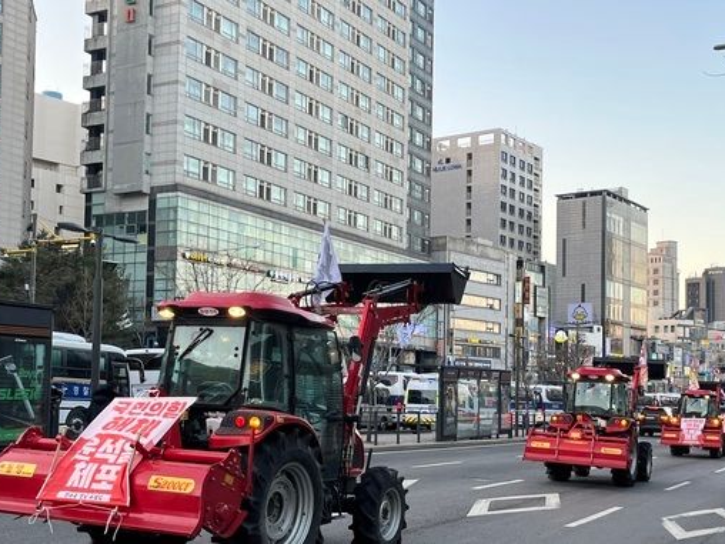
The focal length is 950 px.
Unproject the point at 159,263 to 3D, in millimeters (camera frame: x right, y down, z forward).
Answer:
(-14269, -601, 66793)

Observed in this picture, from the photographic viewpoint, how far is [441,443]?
34325 millimetres

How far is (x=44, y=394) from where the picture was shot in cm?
2001

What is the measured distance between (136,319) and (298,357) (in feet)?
196

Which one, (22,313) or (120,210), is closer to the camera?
(22,313)

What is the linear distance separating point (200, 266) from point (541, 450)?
4431 centimetres

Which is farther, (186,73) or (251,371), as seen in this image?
(186,73)

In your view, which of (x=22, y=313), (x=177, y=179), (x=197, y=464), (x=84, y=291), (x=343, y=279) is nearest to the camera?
(x=197, y=464)

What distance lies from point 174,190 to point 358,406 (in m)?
58.4

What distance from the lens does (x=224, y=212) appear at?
70338 millimetres

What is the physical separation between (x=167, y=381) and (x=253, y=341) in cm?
89

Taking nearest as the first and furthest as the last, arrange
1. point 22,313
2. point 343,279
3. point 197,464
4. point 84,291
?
point 197,464 < point 343,279 < point 22,313 < point 84,291

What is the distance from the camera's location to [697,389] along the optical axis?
37123 mm

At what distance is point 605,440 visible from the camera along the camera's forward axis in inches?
783

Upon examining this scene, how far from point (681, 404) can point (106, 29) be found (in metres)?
52.7

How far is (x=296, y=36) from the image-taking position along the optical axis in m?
80.1

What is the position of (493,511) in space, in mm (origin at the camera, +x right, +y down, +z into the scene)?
(2075, 3810, 15017)

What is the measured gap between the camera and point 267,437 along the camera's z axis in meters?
7.96

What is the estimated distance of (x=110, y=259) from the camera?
70567mm

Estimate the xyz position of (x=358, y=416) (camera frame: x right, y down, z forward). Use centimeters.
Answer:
(-4, 152, 1001)

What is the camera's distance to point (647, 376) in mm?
25153

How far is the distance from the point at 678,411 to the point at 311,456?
3046 cm

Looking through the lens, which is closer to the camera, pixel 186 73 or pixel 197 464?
pixel 197 464
